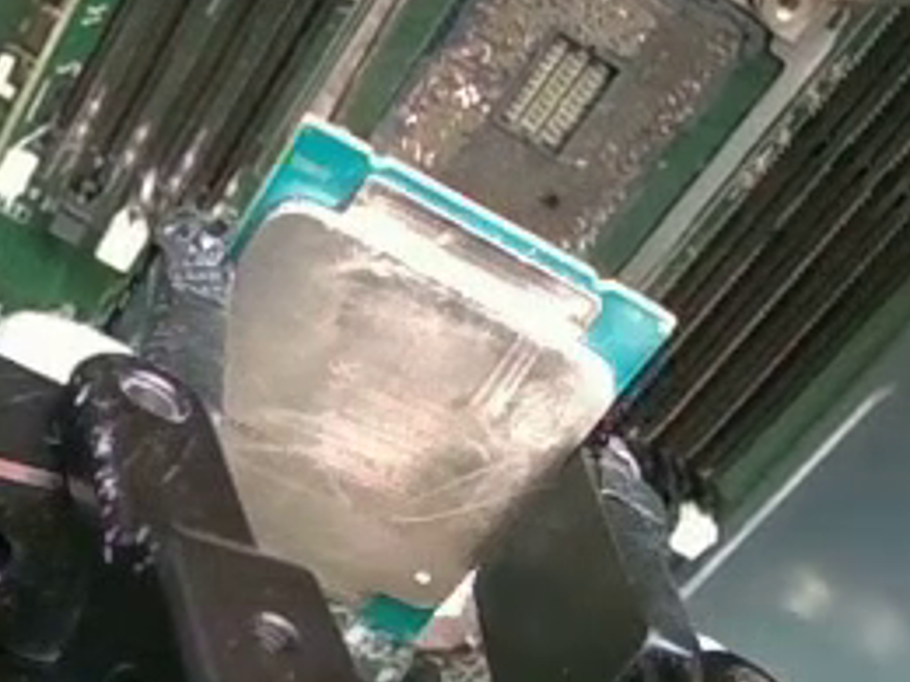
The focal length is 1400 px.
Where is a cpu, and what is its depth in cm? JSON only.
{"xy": [407, 414], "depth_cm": 14.6}
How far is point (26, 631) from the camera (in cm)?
11.0
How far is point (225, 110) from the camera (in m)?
0.257
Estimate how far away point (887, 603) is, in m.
0.258
